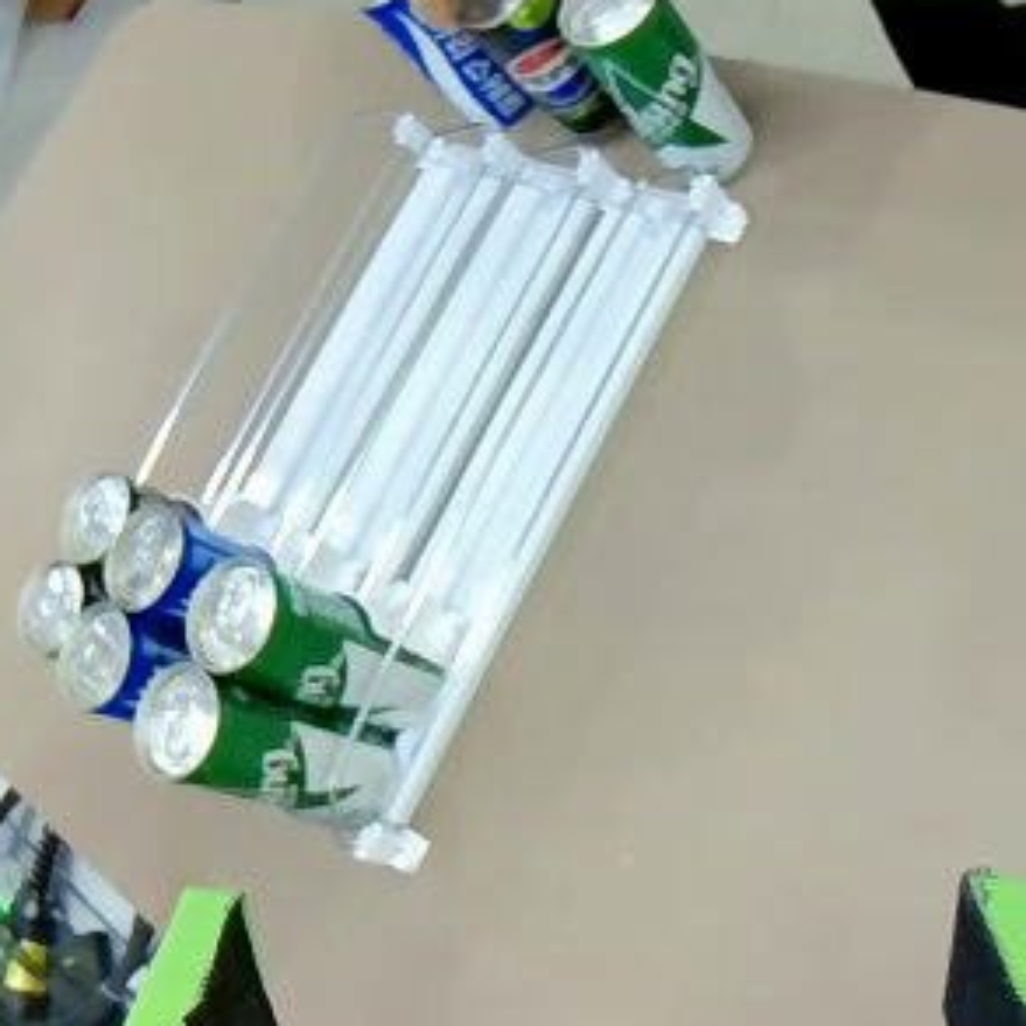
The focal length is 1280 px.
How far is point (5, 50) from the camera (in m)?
2.863
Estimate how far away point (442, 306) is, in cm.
72.7
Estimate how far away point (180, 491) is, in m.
0.782
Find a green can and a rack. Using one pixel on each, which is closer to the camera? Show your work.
Green can: at (621, 22), depth ≈ 56.7 cm
Rack: at (411, 449), depth ≈ 69.7 cm
Compare the depths: 56.7 < 69.7
Closer to the camera: green can
